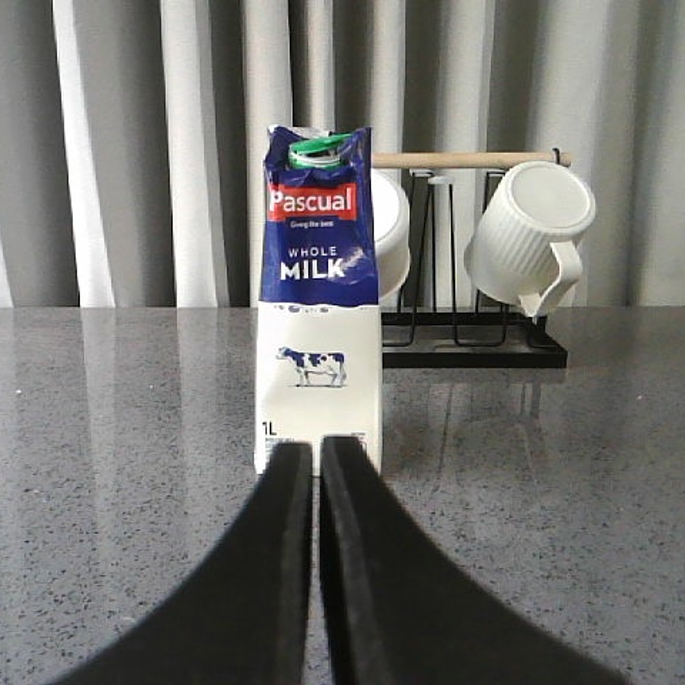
The cup at (x=523, y=263) length, in cm? -> 11.7
width of the cup at (x=523, y=263), in cm? -> 8.3
Quick one: depth of the cup at (x=523, y=263), in cm? -> 55.4
